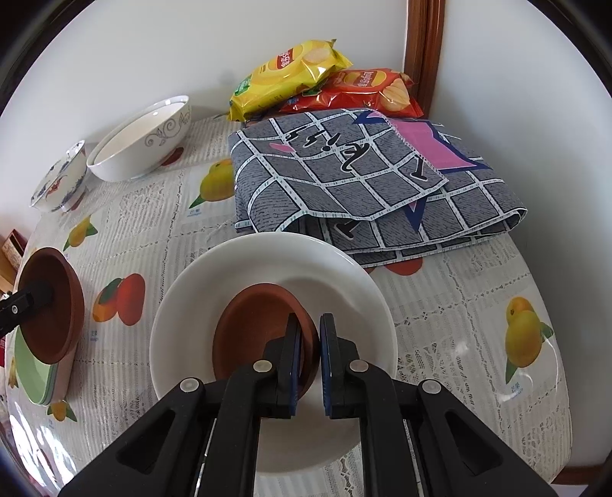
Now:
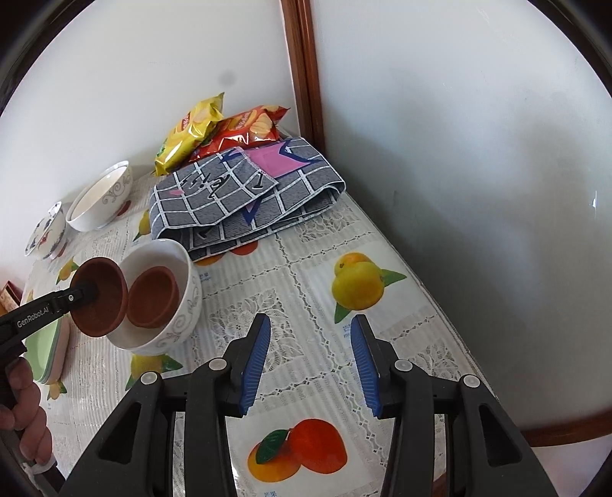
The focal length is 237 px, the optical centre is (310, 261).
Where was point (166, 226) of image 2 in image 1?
[304, 209]
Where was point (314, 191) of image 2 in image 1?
[504, 213]
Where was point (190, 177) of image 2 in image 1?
[303, 131]
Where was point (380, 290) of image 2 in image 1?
[539, 346]
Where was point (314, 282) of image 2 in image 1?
[488, 329]
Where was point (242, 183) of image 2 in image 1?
[392, 163]
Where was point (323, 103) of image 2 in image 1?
[438, 88]
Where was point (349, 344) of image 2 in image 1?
[515, 408]
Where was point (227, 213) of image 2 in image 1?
[386, 206]
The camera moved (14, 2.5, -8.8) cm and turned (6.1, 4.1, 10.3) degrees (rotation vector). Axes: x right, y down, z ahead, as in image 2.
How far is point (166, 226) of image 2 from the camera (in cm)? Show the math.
Same point in image 1: (304, 209)
Lens distortion: too large to triangulate
Depth by eye ≈ 22.1 cm
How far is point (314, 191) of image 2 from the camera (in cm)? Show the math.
Same point in image 1: (504, 213)
Lens distortion: too large to triangulate
Depth by eye ≈ 25.1 cm
